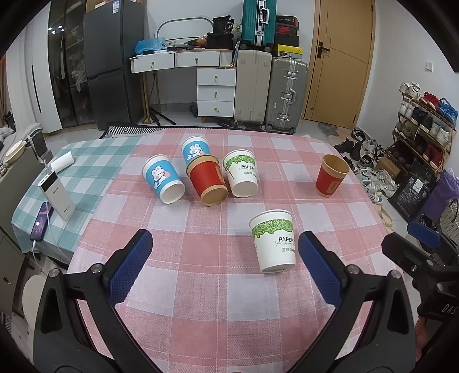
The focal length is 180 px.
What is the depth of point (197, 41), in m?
1.296
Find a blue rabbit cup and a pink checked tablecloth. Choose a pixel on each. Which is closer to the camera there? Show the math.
Blue rabbit cup: at (163, 179), depth ≈ 32.4 cm
Pink checked tablecloth: at (201, 287), depth ≈ 23.0 cm
Depths: 23.0 < 32.4
Answer: pink checked tablecloth
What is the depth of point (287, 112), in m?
1.524
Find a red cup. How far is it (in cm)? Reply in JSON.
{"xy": [331, 179], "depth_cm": 34.5}
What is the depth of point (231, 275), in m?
0.248
